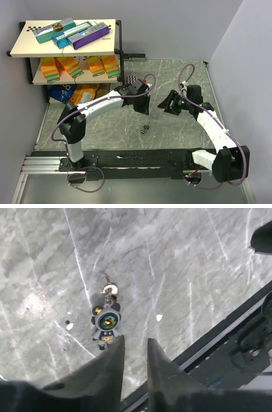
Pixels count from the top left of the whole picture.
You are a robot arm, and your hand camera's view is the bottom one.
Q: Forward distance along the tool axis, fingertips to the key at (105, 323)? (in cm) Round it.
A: 7 centimetres forward.
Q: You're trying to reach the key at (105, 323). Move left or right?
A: For the key at (105, 323), it's left.
